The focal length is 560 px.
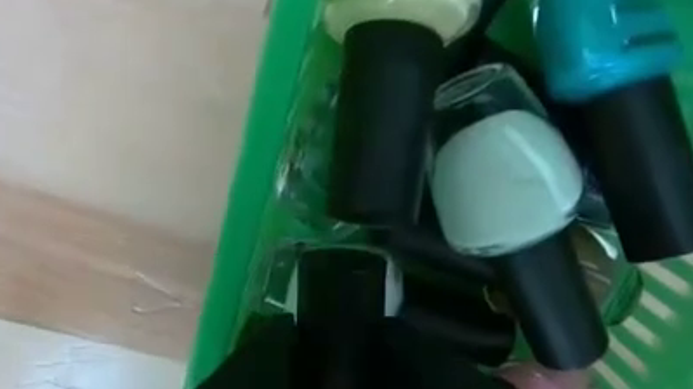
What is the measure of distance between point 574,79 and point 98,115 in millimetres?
95

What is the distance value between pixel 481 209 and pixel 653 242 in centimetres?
3.2

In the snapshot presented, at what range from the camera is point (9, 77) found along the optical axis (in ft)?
0.375

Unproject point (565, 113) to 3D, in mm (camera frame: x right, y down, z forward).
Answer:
(42, -15, 116)

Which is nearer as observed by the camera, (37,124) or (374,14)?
(374,14)

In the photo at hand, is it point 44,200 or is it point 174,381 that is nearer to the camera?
point 44,200

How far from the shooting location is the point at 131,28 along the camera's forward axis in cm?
11.5

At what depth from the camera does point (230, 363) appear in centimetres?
8.0

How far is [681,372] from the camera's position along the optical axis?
0.133 m

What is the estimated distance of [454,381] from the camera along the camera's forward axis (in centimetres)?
7.7

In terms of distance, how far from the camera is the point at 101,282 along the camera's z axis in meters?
0.135

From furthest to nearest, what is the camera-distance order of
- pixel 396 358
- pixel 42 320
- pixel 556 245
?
pixel 42 320
pixel 556 245
pixel 396 358

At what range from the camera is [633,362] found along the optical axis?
0.469 feet

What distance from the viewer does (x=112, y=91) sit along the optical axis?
0.119 meters

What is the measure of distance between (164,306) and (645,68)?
4.55 inches

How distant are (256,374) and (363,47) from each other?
55mm

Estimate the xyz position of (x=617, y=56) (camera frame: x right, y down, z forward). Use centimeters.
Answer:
(4.5, -2.3, 10.1)

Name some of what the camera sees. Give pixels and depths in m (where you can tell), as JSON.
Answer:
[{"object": "black-capped nail polish bottle", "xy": [339, 336], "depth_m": 0.091}, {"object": "green basket", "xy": [249, 240]}]
